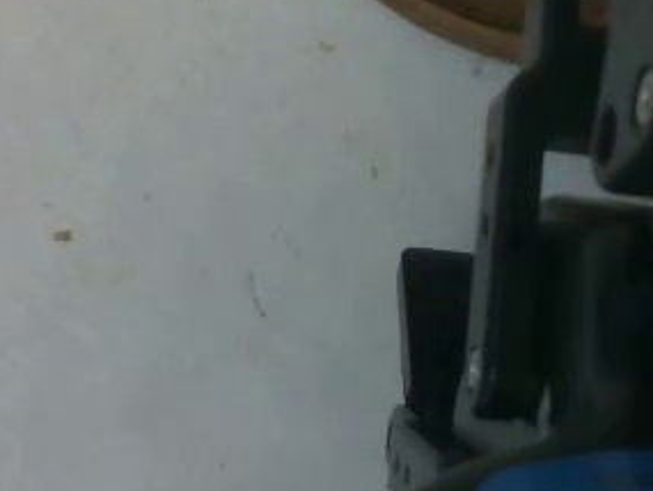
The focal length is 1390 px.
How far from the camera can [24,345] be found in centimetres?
36.6

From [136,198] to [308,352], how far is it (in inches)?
2.28

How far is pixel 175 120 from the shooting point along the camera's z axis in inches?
12.50

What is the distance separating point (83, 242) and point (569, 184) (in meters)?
0.120

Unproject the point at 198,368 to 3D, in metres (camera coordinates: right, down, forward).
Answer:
(-0.033, 0.032, 0.358)

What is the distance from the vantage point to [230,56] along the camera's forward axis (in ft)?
1.001

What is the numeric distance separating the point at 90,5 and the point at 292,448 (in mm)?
130

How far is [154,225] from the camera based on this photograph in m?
0.336

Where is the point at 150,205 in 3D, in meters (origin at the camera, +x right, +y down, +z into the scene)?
(-0.042, -0.010, 0.333)

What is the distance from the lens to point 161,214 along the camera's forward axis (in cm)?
33.3

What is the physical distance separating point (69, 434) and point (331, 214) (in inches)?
4.33

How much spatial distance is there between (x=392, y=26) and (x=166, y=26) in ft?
0.165

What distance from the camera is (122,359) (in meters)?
0.362

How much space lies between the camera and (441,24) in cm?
28.4

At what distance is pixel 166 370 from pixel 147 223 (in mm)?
45

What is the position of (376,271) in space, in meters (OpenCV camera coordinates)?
(0.012, 0.006, 0.329)

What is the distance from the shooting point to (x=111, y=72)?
0.314 metres

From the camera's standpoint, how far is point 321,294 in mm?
337
